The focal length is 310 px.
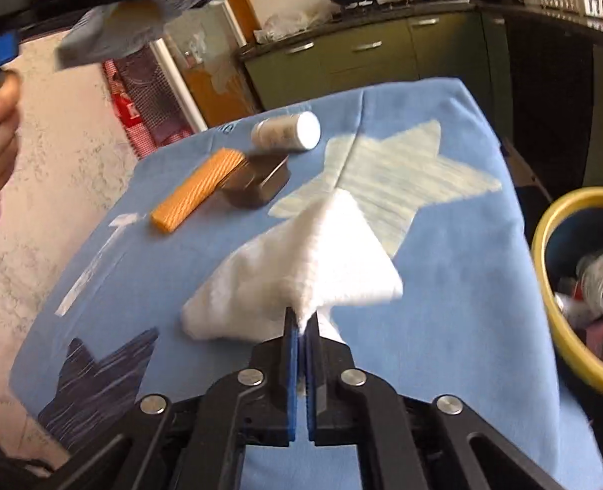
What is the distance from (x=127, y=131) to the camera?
1.08 m

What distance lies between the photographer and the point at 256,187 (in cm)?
29.7

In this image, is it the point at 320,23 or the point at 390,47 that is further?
the point at 320,23

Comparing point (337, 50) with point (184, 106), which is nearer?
point (184, 106)

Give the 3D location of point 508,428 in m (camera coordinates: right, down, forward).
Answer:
(0.101, 0.090, 0.105)

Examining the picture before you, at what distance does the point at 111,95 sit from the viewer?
3.223ft

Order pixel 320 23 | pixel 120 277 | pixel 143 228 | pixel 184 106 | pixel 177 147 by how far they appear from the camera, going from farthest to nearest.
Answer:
pixel 320 23, pixel 184 106, pixel 177 147, pixel 143 228, pixel 120 277

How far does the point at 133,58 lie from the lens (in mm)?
894

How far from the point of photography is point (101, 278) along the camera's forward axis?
33.9 cm

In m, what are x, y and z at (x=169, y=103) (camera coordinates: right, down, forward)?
(-0.515, -0.550, 1.033)

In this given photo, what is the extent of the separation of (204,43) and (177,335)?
1.39m

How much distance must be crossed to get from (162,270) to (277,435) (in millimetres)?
274

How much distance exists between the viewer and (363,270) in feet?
0.48

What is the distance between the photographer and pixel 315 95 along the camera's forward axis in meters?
1.49

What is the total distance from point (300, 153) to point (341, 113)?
0.09m

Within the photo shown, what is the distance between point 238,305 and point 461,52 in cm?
161.9

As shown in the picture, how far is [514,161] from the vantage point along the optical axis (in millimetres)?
1195
